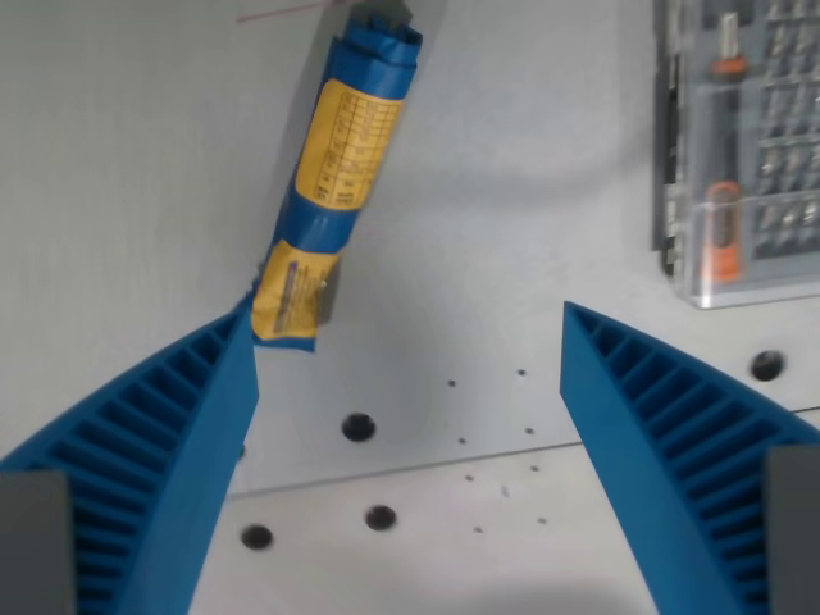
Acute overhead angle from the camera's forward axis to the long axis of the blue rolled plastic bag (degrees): 23
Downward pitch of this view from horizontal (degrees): 64
